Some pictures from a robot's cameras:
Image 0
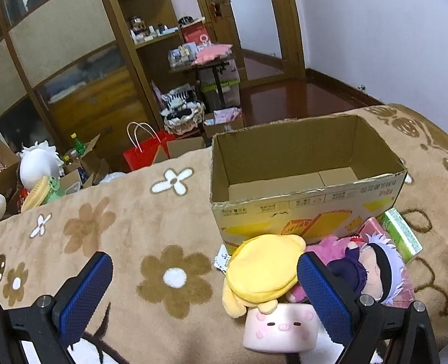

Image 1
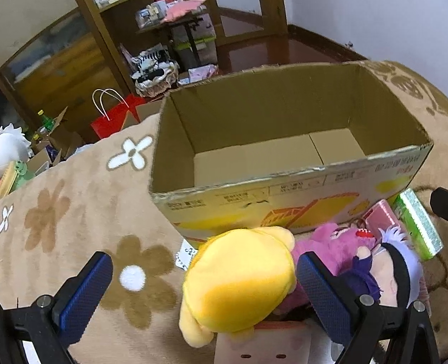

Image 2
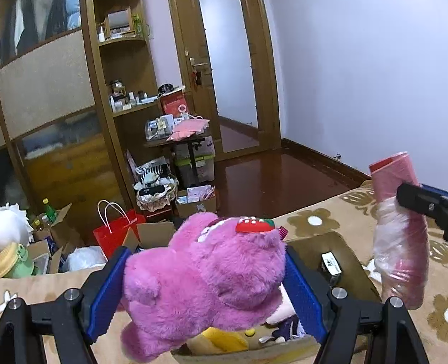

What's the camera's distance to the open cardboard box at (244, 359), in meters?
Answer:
0.178 m
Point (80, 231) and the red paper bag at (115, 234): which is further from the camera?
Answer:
point (80, 231)
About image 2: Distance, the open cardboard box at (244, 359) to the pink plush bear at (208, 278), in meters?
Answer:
0.170 m
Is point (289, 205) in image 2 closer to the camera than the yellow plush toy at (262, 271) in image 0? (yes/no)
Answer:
no
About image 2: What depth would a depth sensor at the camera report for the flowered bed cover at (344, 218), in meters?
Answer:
0.470 m
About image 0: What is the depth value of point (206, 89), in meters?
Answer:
1.481 m
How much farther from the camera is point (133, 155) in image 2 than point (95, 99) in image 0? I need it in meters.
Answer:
0.241 m
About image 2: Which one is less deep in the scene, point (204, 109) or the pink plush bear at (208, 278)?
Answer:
the pink plush bear at (208, 278)
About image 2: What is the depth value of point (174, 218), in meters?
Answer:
1.182 m
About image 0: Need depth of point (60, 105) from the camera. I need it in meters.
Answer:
1.098 m
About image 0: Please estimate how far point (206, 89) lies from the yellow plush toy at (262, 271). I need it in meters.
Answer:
1.494 m
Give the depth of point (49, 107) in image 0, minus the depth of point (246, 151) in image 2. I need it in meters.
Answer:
-1.134 m
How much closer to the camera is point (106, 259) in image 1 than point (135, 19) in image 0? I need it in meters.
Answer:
0.934 m
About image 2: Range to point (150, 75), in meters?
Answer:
1.297 m
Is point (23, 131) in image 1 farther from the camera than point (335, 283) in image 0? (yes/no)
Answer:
yes
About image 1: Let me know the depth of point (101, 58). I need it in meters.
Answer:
0.972 m
